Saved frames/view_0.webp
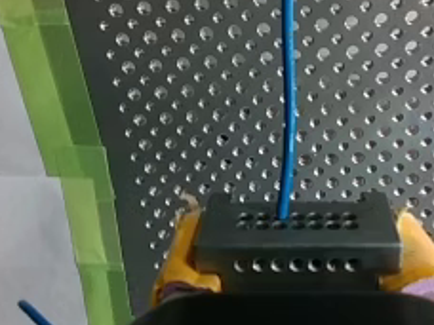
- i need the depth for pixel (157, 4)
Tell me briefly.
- Depth: 15.6 inches.
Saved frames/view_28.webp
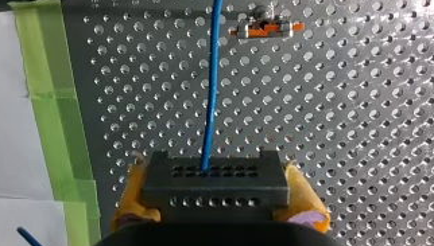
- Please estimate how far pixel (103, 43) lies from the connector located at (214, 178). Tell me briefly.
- It's about 12.4 inches.
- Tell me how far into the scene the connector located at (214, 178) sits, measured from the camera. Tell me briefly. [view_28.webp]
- It's roughly 4.7 inches from the lens.
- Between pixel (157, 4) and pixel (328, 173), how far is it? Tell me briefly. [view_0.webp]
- Close to 6.8 inches.
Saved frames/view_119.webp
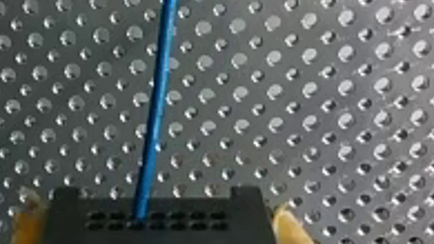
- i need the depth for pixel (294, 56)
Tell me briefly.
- 15.5 inches from the camera.
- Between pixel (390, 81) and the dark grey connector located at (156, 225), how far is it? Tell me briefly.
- Straight line: 11.9 inches.
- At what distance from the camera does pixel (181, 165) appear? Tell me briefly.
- 16.2 inches or so.
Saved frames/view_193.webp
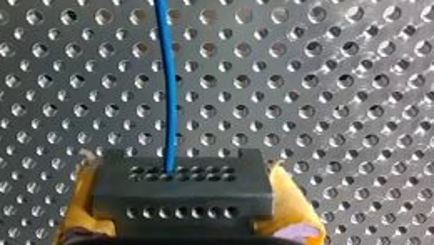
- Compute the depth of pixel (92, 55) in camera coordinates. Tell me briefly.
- Maybe 11.6 inches.
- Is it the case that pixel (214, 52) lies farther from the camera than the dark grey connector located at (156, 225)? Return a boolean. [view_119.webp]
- true
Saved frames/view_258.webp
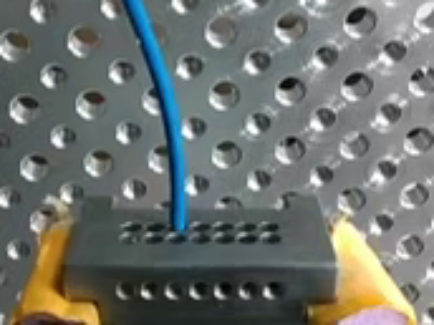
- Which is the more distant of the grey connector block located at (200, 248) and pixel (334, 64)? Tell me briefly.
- Pixel (334, 64) is further.
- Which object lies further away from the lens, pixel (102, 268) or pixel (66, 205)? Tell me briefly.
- Pixel (66, 205), it's more distant.
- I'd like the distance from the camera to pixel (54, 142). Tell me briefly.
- Maybe 9.2 inches.
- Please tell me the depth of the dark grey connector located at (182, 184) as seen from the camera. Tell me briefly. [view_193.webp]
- Close to 4.7 inches.
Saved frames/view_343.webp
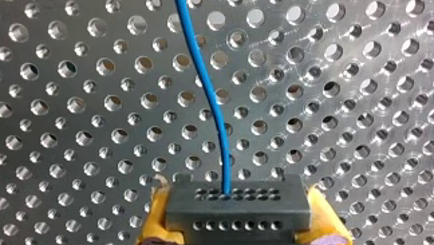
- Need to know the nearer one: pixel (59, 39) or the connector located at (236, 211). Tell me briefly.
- The connector located at (236, 211), I think.
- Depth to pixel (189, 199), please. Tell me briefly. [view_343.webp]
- 4.9 inches or so.
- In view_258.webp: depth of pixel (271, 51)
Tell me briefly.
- I'd estimate 8.8 inches.
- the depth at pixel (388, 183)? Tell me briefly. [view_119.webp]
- 16.4 inches or so.
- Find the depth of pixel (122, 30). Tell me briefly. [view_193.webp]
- Looks like 11.4 inches.
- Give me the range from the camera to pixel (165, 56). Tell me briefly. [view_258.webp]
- Its depth is about 8.7 inches.
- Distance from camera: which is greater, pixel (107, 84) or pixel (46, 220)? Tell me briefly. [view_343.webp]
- Pixel (46, 220) is the farther one.
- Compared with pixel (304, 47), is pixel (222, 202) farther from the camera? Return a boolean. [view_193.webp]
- false
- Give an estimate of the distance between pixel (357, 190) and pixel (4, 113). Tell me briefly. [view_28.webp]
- About 14.9 inches apart.
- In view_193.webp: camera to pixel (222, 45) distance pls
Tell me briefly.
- Approximately 11.5 inches.
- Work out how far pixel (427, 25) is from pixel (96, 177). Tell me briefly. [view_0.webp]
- Looks like 10.8 inches.
